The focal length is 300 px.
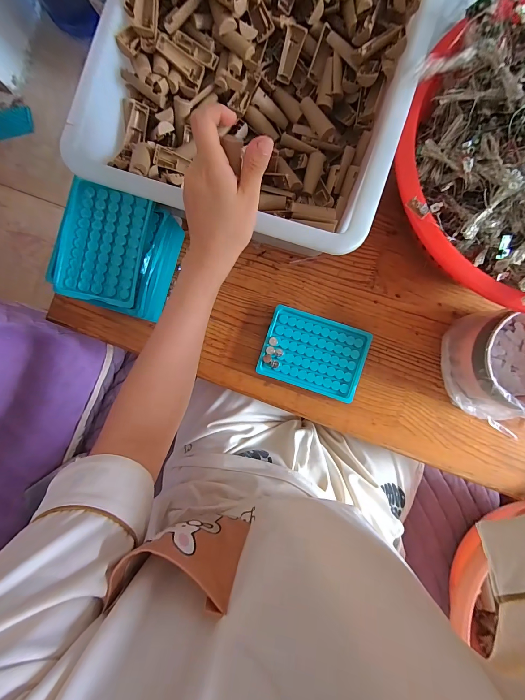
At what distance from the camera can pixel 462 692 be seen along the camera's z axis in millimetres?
169

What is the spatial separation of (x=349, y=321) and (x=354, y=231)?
0.140 metres

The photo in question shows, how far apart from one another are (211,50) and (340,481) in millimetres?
548

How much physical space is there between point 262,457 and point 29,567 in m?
0.264

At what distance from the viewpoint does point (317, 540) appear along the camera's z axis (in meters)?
0.269

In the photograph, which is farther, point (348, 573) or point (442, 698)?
point (348, 573)

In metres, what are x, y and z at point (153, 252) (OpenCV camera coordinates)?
(-0.130, -0.116, 0.355)

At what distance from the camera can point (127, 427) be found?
0.904ft

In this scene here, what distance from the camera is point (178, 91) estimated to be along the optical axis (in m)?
0.338

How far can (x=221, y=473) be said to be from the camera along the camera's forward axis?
0.379 metres

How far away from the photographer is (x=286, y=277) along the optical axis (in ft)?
1.357

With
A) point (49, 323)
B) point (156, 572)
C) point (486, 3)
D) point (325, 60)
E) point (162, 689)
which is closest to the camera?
point (162, 689)

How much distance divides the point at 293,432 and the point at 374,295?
0.224m

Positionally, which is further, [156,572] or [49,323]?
[49,323]

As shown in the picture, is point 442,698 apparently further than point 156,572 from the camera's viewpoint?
No

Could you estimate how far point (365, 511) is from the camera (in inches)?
15.44

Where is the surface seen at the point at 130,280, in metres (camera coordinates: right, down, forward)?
(-0.147, -0.077, 0.329)

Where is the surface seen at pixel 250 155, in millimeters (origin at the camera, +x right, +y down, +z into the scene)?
(-10, -154, 235)

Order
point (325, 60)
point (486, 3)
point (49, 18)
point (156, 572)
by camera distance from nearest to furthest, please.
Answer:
point (156, 572) < point (486, 3) < point (325, 60) < point (49, 18)

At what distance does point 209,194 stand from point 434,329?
333 mm

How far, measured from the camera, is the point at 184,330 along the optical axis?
277 millimetres

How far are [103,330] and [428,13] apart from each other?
0.502 metres

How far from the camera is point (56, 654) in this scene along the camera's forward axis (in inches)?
6.28
